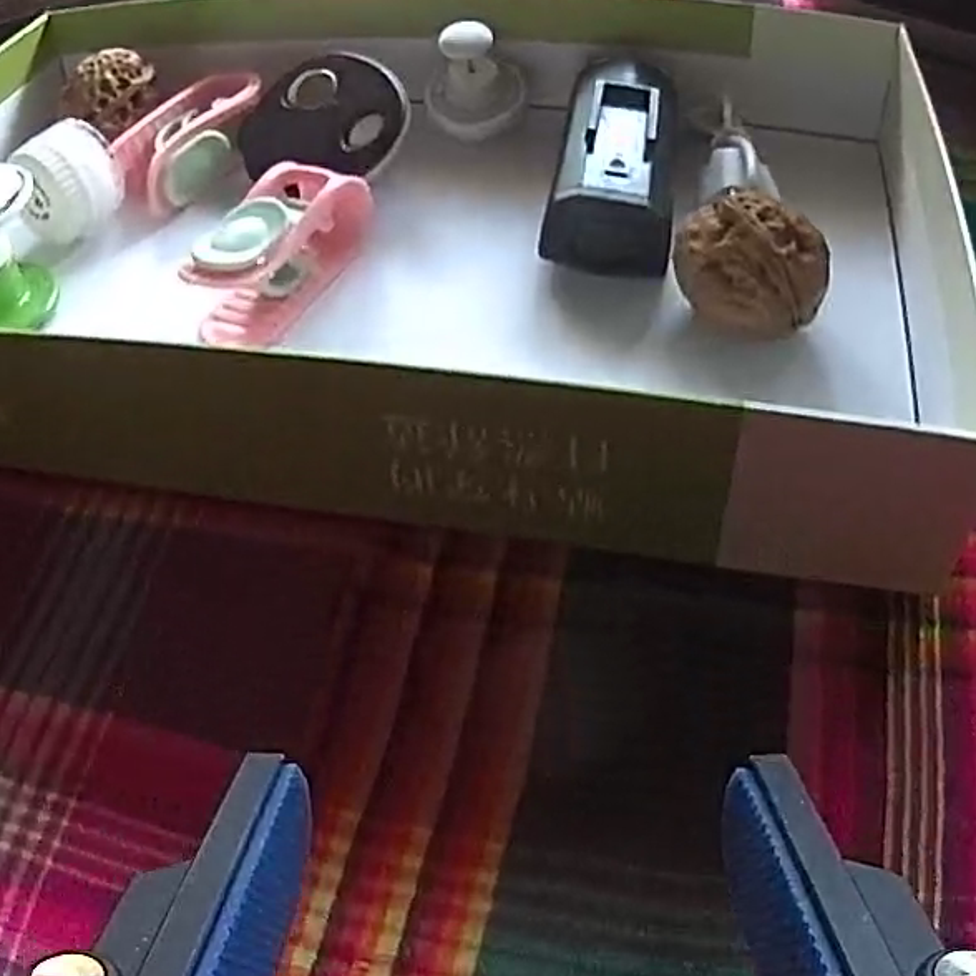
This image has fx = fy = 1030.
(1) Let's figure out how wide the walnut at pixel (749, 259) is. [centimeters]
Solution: 3.0 cm.
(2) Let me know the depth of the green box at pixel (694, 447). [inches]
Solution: 5.4 in.
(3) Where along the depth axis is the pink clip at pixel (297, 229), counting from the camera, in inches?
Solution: 7.6 in.
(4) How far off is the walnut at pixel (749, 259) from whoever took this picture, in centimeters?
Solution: 17.9 cm.
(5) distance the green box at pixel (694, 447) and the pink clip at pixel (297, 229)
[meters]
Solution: 0.098 m.
